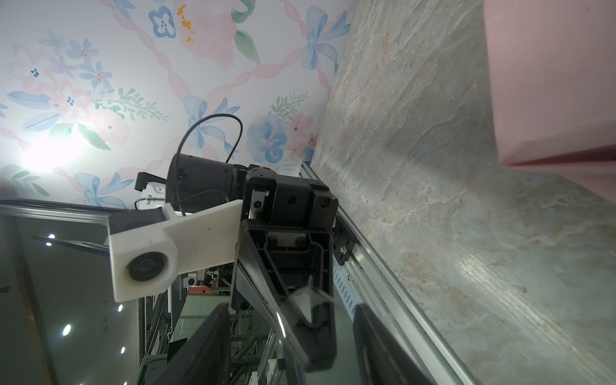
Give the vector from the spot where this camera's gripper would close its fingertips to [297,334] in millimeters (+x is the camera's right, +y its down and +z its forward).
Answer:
(4, 10, 5)

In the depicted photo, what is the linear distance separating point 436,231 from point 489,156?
0.314 feet

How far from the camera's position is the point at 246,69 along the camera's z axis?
612 millimetres

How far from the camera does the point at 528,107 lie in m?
0.139

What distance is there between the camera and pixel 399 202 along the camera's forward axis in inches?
13.03

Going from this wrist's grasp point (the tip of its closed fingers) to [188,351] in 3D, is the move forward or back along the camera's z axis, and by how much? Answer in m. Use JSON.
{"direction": "back", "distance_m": 0.031}

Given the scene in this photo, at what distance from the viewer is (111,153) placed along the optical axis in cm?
61.8

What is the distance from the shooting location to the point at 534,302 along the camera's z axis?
0.593ft

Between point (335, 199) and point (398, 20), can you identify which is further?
point (398, 20)

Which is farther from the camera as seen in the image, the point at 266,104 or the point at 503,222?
the point at 266,104

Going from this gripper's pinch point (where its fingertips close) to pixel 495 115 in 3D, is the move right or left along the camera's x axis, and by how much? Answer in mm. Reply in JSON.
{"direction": "right", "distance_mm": 150}

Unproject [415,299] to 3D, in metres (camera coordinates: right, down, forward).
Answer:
(0.163, 0.132, 0.283)

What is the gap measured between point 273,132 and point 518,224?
61.2 centimetres

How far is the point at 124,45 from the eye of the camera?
0.525 metres

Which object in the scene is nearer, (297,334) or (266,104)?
(297,334)

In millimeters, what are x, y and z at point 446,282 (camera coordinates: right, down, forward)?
(179, 98, 249)

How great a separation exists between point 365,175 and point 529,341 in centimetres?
28.9

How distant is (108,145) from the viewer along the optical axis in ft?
1.993

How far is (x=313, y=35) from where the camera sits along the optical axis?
619 millimetres

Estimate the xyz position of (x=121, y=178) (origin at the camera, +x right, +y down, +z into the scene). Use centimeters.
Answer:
(-51.3, -4.1, 65.3)

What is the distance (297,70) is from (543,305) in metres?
0.664

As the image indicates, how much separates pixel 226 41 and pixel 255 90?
133 millimetres

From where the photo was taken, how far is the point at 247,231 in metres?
0.140

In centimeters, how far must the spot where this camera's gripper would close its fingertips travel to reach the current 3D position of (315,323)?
1.9

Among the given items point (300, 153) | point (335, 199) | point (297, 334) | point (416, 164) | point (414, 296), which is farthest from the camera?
point (300, 153)

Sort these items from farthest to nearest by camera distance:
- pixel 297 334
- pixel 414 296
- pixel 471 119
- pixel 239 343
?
pixel 239 343
pixel 414 296
pixel 471 119
pixel 297 334

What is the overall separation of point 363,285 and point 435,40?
37.3cm
